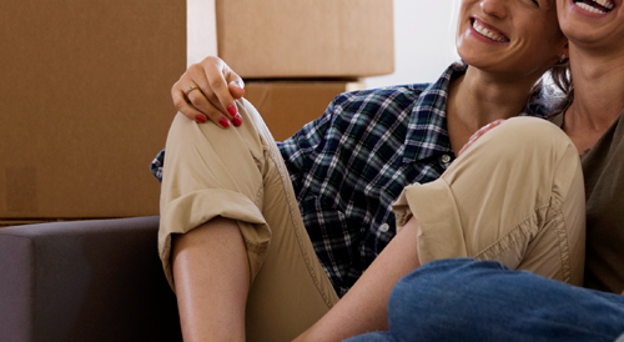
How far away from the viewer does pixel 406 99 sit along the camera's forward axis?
1.48 metres

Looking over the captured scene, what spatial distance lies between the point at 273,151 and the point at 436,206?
0.30 metres

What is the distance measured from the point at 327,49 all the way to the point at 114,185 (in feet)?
2.37

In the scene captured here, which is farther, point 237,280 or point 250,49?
point 250,49

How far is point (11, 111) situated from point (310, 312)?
51 centimetres

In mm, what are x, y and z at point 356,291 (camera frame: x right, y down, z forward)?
(48, 132, 1132)

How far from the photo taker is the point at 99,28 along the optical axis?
1438 mm

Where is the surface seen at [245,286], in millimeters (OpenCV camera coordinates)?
(-77, 133, 1193)

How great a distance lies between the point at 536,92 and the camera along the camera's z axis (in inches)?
58.0

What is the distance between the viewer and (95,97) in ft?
4.74

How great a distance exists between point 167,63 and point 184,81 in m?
0.19

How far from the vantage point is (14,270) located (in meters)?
1.13

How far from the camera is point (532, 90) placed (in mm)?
1471

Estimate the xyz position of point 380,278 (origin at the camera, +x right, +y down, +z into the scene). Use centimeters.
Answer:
(7, 12, 111)

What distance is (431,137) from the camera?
1390 mm

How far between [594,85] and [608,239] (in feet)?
0.73

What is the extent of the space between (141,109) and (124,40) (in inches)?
3.9

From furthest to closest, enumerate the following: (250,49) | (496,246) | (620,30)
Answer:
(250,49) → (620,30) → (496,246)

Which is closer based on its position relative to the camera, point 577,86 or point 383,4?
point 577,86

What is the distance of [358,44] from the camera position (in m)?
2.08

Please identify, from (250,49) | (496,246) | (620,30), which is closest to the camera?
(496,246)

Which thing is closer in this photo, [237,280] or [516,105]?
[237,280]

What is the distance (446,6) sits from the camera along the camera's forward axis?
251 centimetres
